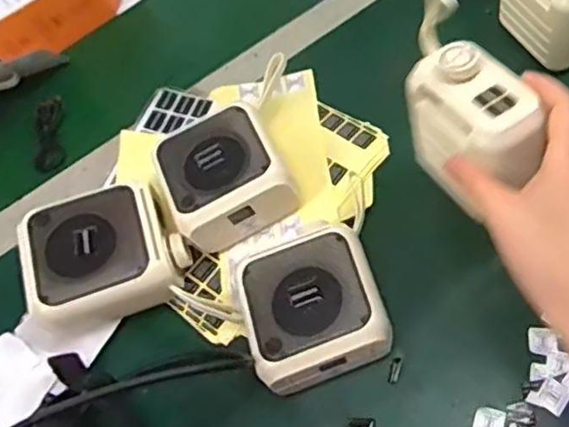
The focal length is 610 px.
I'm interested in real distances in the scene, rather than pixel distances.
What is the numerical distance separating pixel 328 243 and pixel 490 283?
124mm

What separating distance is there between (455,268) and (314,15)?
29.2 cm

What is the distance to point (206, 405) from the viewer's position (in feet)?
1.491

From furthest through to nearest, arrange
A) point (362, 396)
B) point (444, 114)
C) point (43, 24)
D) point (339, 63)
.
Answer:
point (43, 24) → point (339, 63) → point (362, 396) → point (444, 114)

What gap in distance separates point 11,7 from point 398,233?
1.365 feet

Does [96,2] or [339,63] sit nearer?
[339,63]

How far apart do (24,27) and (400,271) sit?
1.392 ft

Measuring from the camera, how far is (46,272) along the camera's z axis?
0.463 metres

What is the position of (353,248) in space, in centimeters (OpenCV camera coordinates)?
(5.0, 2.3, 42.2)

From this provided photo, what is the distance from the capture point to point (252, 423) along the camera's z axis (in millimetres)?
439

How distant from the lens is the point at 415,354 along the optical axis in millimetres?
426

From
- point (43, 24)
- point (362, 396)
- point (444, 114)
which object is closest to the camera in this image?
point (444, 114)

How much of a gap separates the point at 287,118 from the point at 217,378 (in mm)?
217

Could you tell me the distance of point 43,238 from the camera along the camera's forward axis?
0.473 meters

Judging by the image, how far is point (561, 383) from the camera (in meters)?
0.390

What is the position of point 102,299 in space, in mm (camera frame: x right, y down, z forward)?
(-115, 57, 456)

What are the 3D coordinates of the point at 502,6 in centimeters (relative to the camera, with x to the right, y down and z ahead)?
(19.8, -18.8, 51.7)

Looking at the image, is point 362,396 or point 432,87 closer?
point 432,87

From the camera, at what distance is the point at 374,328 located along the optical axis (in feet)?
1.291

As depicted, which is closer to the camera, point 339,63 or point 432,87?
point 432,87

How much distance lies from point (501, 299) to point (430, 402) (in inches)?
3.47

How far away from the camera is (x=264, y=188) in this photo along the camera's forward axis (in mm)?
455

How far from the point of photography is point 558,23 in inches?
17.51
